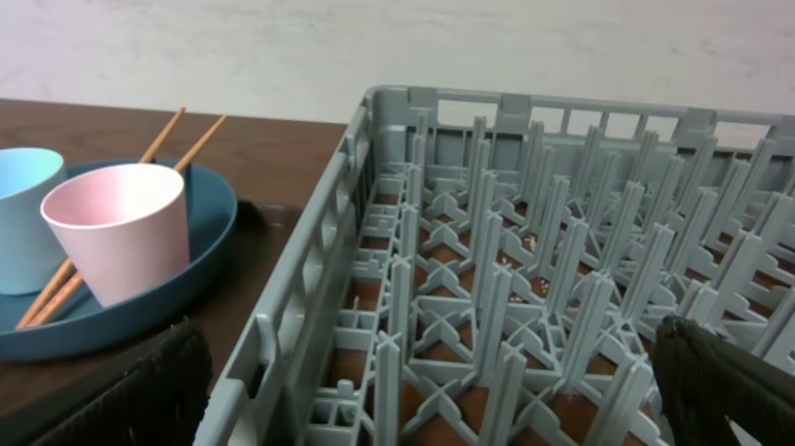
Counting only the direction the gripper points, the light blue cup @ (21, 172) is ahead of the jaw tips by 22 cm.
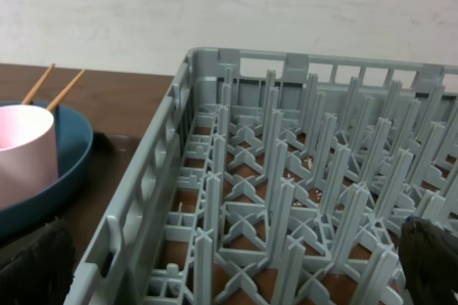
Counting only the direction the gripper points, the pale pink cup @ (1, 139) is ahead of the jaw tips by 20 cm.
